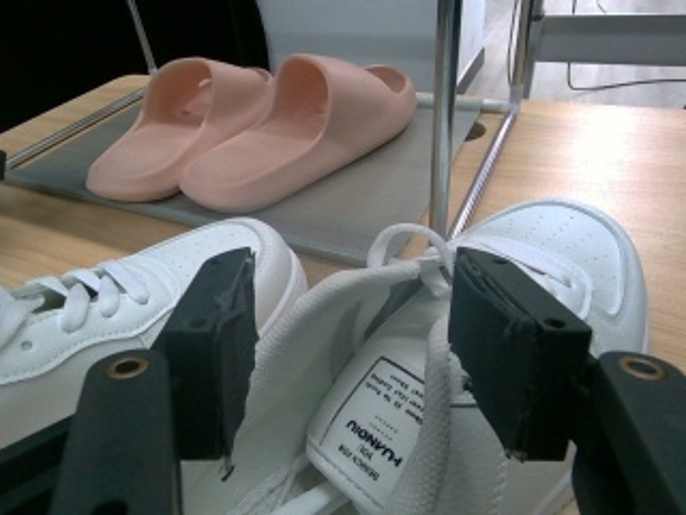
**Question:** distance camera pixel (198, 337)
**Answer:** 6.9 cm.

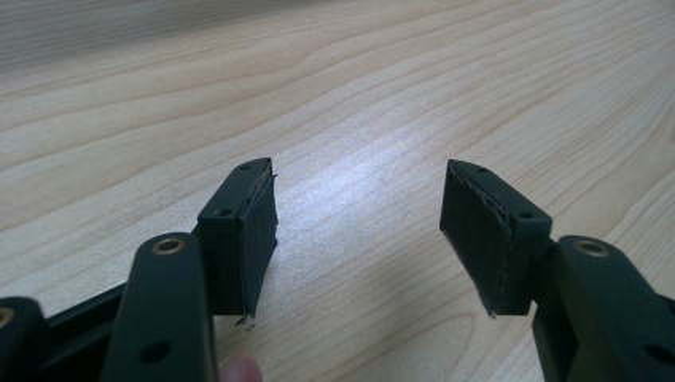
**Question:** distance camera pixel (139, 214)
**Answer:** 10.8 cm.

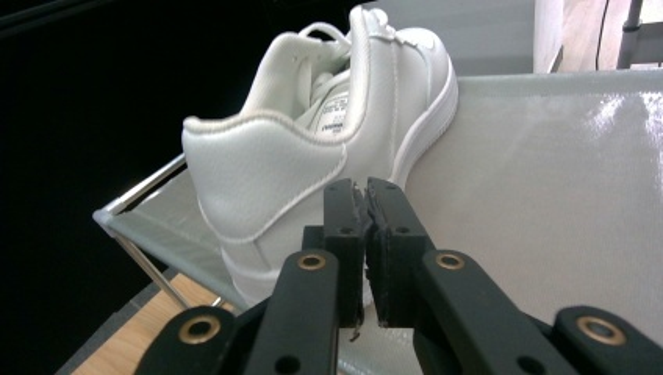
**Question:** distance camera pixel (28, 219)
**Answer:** 89.0 cm.

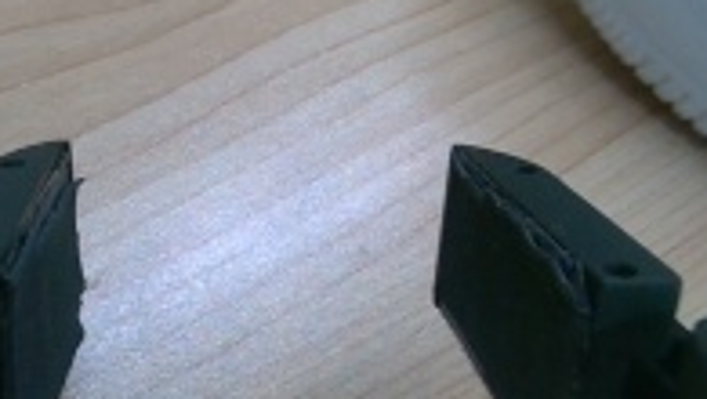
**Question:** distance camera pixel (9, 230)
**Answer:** 7.4 cm.

